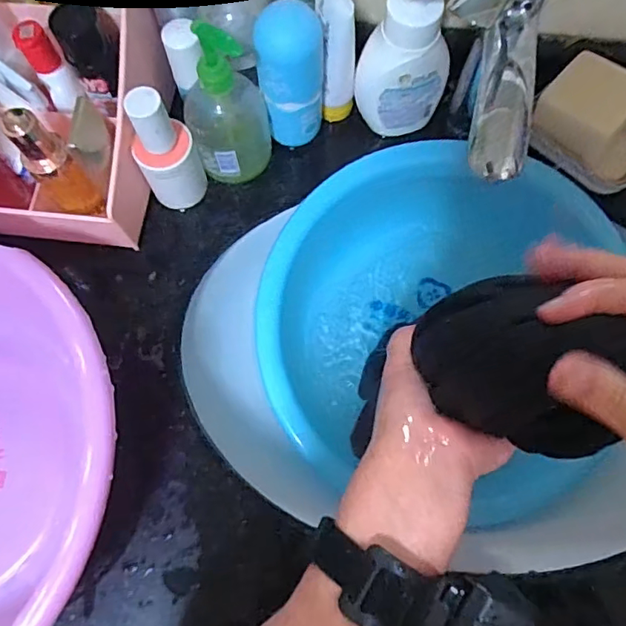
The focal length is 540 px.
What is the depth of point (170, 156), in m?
0.432
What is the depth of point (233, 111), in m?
0.424
